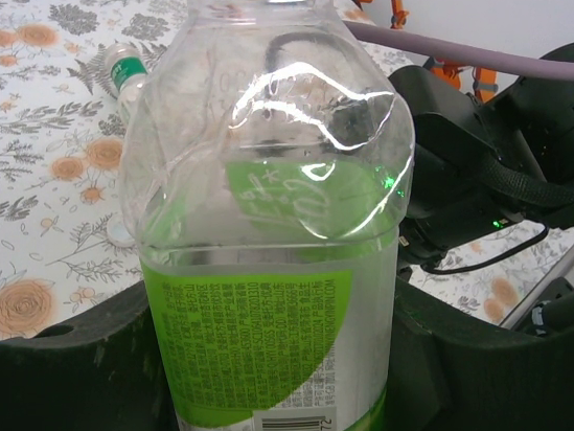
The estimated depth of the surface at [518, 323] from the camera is 50.7 centimetres.
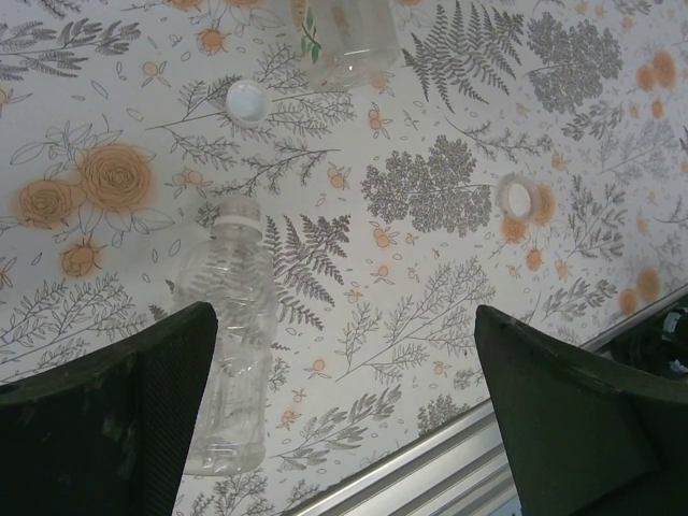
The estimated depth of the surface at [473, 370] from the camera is 36.7 centimetres.
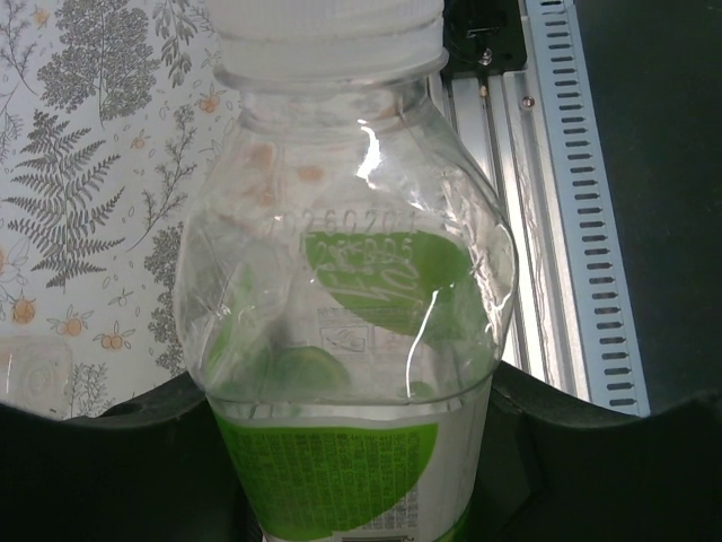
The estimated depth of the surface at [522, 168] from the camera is 34.8 centimetres.
